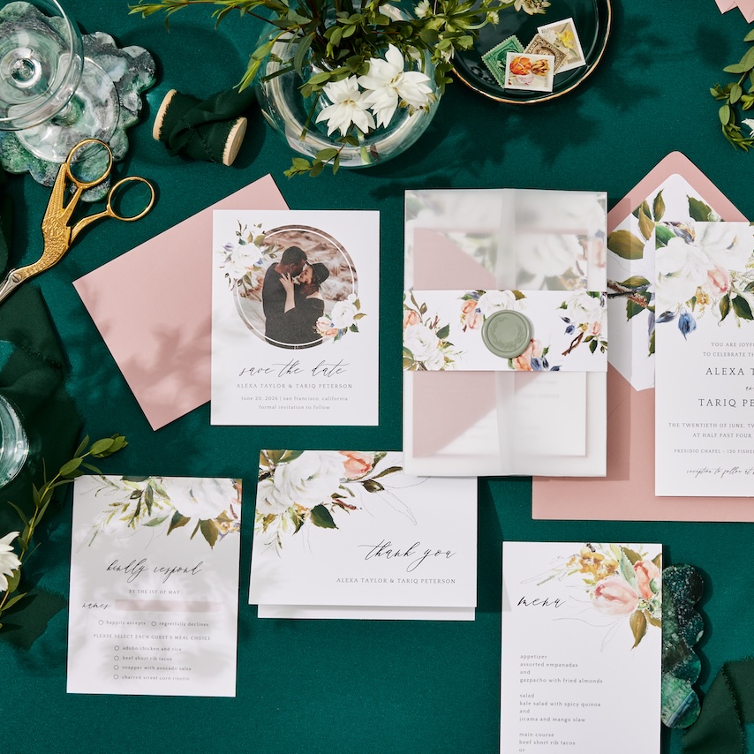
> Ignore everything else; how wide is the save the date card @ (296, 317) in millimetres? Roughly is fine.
107 mm
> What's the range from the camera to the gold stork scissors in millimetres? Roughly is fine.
663 mm
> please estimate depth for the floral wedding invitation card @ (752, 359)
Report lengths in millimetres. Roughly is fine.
665 mm
